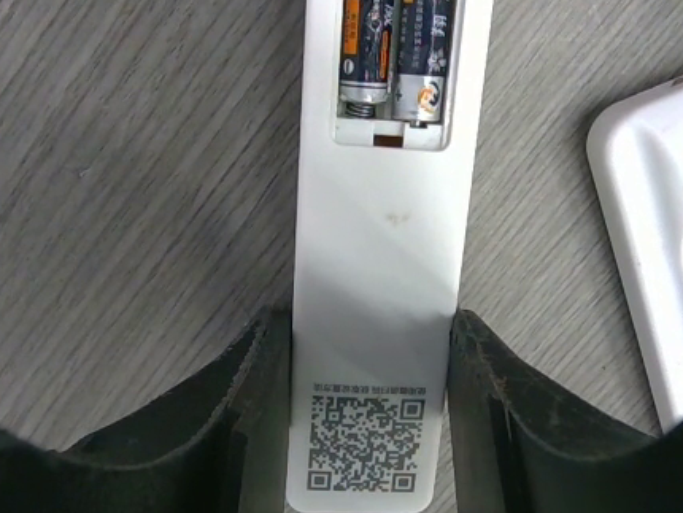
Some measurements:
Work out how far pixel (278, 123) is from the camera's viewpoint.

approx. 140 mm

Work out how far pixel (524, 383) is from the camera's viewpoint.

approx. 94 mm

Work out how far pixel (609, 234) is from the camera's viewpoint.

approx. 149 mm

Work out how far pixel (118, 272) is from the camera's viewpoint.

approx. 147 mm

Work out how far pixel (399, 173) is from the camera's viewpoint.

approx. 122 mm

